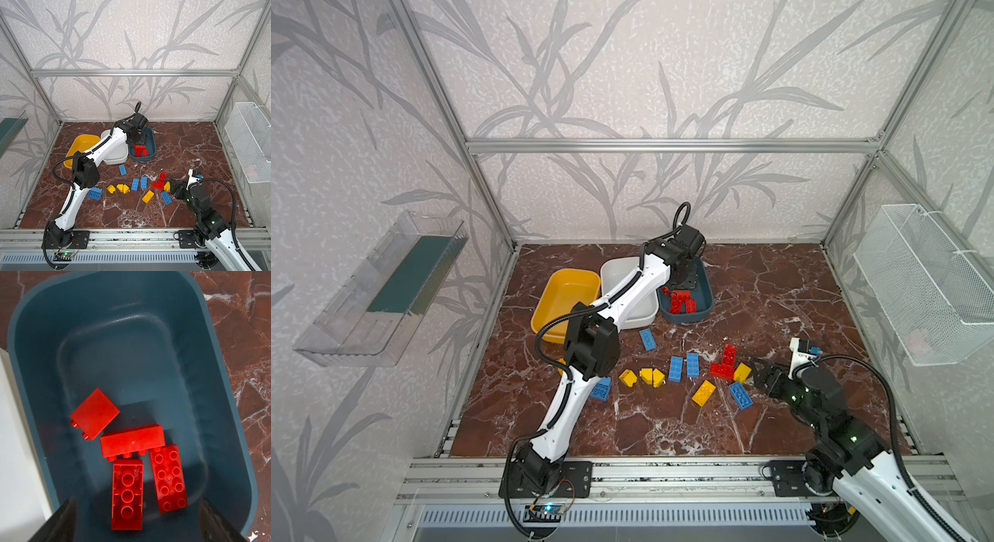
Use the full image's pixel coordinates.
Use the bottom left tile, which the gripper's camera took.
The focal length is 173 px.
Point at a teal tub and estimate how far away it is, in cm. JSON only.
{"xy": [30, 368], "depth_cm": 14.7}
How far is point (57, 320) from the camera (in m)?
0.167
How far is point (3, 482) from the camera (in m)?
0.192
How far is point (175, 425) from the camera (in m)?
0.206
